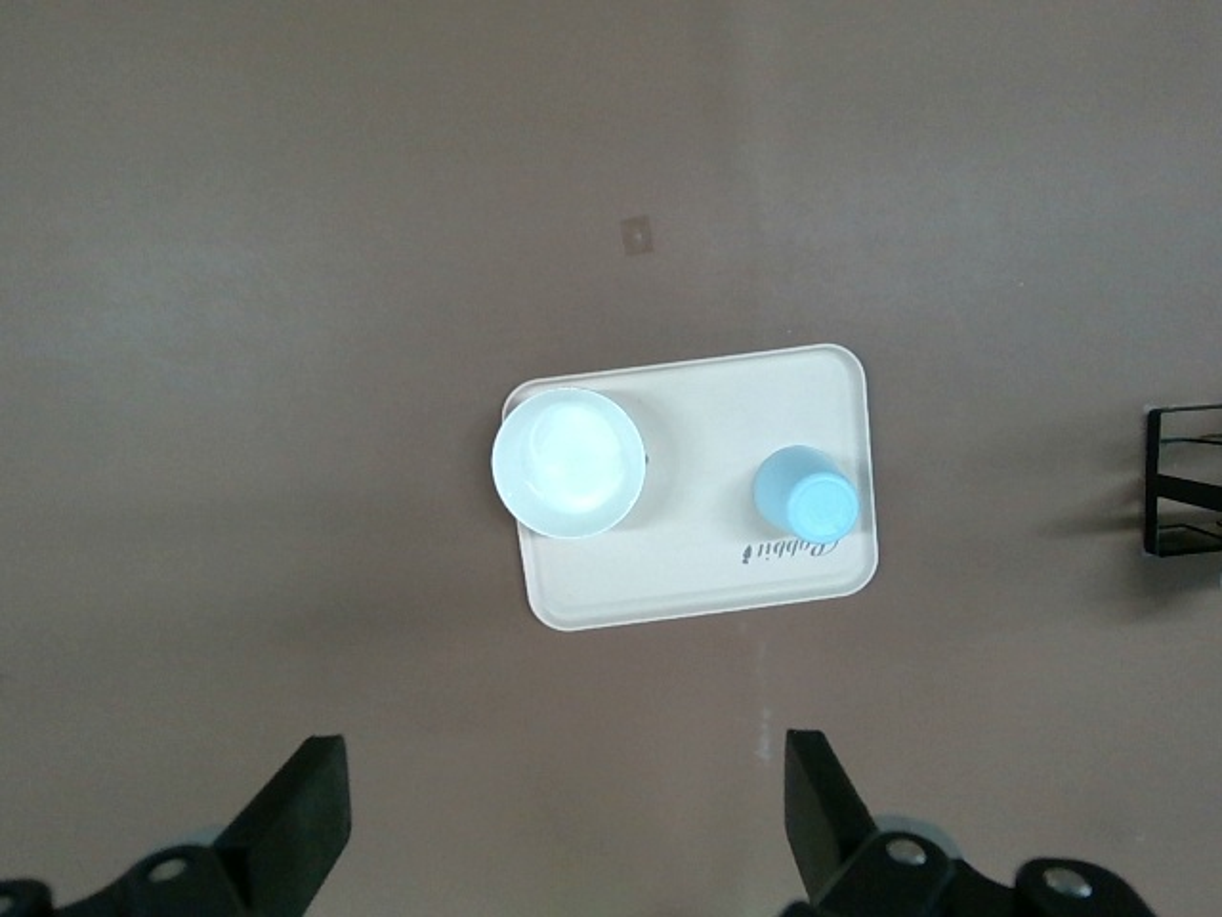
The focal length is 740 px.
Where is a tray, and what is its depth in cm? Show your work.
Position in the image: (694, 549)
Edge pixels: (679, 364), (710, 612)
Size in the image = sqrt((710 - 679)^2 + (612 - 364)^2) = 250 px
True size ≈ 21.9 cm
Distance = focal length * true size / size in the image = 740 * 21.9 / 250 = 64.8 cm
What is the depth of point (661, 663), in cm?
66.2
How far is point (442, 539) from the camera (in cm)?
64.0
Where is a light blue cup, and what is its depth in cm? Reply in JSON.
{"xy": [804, 495], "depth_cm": 55.4}
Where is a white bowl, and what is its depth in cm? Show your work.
Position in the image: (566, 449)
Edge pixels: (493, 463), (644, 463)
Size in the image = 644 - 493 = 151 px
True size ≈ 11.8 cm
Distance = focal length * true size / size in the image = 740 * 11.8 / 151 = 57.8 cm
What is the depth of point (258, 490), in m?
0.630
